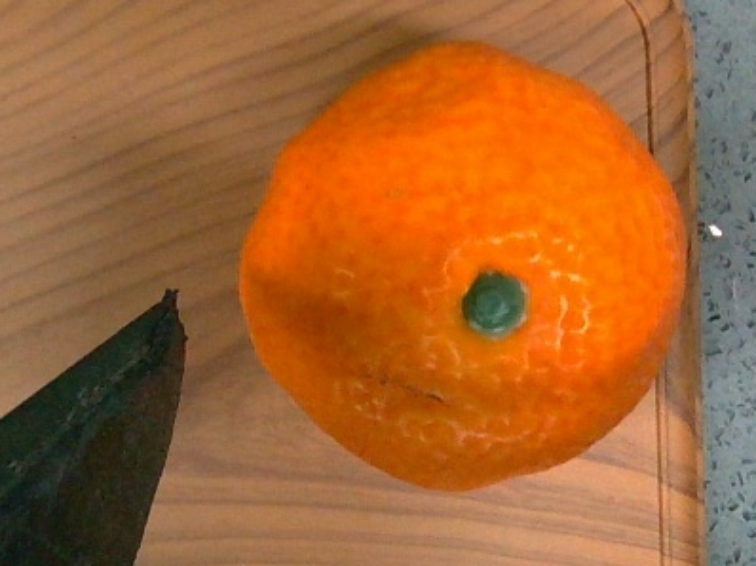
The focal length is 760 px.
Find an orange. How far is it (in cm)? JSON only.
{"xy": [464, 268], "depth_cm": 10.0}
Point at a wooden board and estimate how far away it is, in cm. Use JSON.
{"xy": [57, 113], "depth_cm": 16.2}
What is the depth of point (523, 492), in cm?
17.4
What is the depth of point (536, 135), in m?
0.105
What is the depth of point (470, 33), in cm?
17.1
